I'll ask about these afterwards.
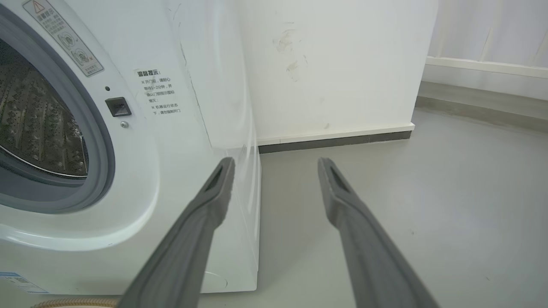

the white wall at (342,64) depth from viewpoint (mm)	799
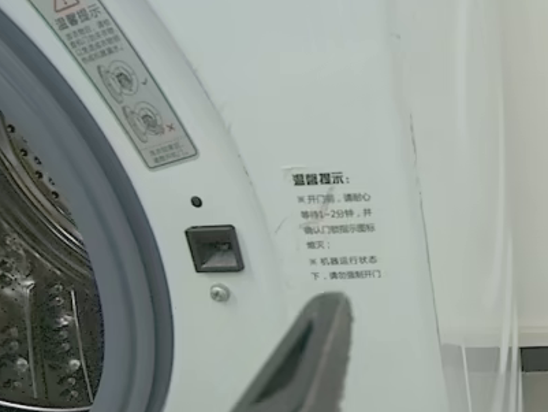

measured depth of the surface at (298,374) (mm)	95
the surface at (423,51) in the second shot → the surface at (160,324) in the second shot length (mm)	186
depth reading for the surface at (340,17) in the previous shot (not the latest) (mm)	717
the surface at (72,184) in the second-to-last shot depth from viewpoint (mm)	397
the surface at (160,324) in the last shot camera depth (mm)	360
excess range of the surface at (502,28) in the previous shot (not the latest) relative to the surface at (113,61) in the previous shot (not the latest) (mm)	844
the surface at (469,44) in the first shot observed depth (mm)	1179
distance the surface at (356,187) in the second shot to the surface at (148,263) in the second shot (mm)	123
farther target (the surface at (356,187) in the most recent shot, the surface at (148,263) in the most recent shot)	surface at (148,263) in the most recent shot
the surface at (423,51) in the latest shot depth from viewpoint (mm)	282
